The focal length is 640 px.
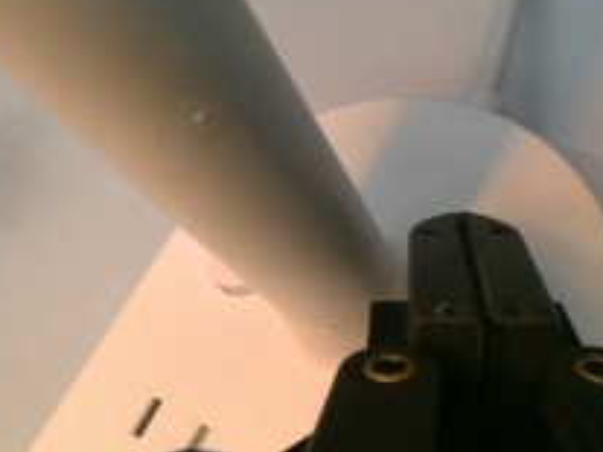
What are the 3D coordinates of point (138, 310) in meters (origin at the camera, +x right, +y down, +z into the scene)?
(-0.034, 0.018, 0.143)

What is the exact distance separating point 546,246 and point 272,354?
56 mm

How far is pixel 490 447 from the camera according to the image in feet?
0.237

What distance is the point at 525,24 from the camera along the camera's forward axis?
6.91 inches

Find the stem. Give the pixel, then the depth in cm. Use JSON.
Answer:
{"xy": [112, 74], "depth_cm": 5.7}

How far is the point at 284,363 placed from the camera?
12.3cm

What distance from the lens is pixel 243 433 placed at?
119 millimetres

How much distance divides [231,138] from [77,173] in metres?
0.163

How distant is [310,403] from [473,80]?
0.104 meters

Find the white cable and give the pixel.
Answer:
[514, 1]

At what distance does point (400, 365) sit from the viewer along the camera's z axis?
0.068 meters

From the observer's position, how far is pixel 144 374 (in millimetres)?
134

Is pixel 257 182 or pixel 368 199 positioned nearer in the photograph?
pixel 257 182

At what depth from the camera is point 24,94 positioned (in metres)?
0.248

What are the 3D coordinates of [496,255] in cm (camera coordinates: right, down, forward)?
(2.7, 0.4, 8.4)

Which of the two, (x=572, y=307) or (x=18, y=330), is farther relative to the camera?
(x=18, y=330)

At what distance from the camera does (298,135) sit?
2.95 inches

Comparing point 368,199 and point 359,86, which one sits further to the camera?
point 359,86

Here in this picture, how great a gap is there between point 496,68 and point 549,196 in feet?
0.211
